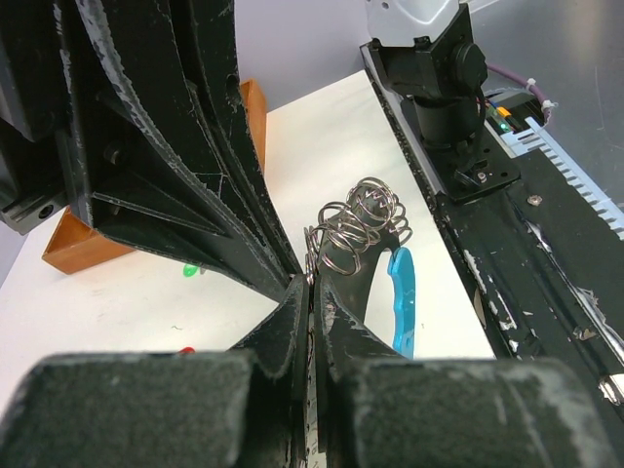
camera distance: the surface at x=297, y=36 less than the surface at x=61, y=254?
A. No
B. Yes
A
Hey, which is nearer the camera, the surface at x=258, y=266 or the surface at x=487, y=172?
A. the surface at x=487, y=172
B. the surface at x=258, y=266
B
The surface at x=208, y=118 and the surface at x=488, y=238: which is further from the camera?
A. the surface at x=488, y=238
B. the surface at x=208, y=118
A
Tell me the distance between the camera and the surface at x=119, y=348.
A. 0.727 m
B. 0.277 m
C. 0.171 m
D. 0.448 m
D
From the surface at x=258, y=266, how far is the surface at x=297, y=36?
A. 0.332 m
B. 0.102 m
C. 0.184 m
D. 0.599 m
D
Using depth, how far is the surface at x=119, y=348 from the surface at x=487, y=172?
A. 0.457 m
B. 0.971 m
A
